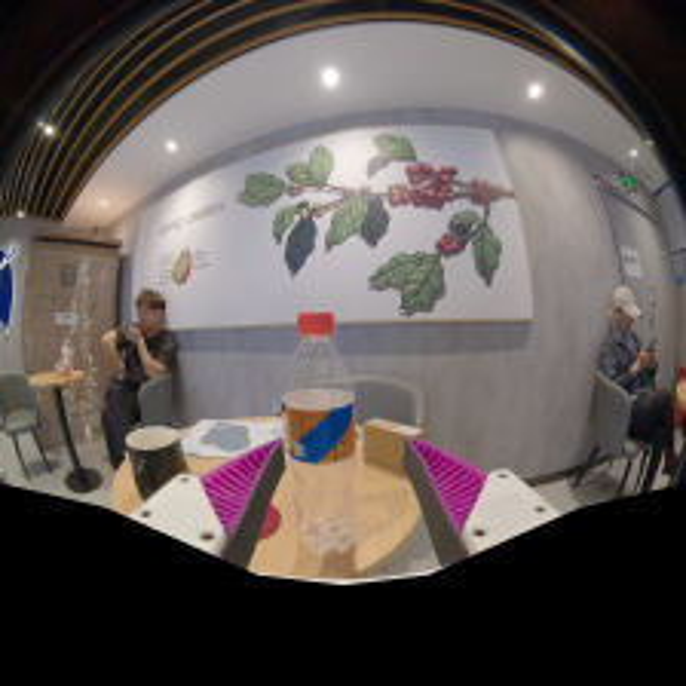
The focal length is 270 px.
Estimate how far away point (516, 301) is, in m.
1.168
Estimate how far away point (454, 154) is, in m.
1.154
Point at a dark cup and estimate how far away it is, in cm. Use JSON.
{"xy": [154, 454], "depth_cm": 25.2}
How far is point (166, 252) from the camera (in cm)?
174.8
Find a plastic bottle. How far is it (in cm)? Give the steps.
Location: (316, 390)
Edges: (286, 433), (353, 433)
Span in the image = 353 - 286 = 67 px
True span ≈ 5.5 cm
Distance = focal length · true span / span in the image = 270 · 5.5 / 67 = 22.2 cm
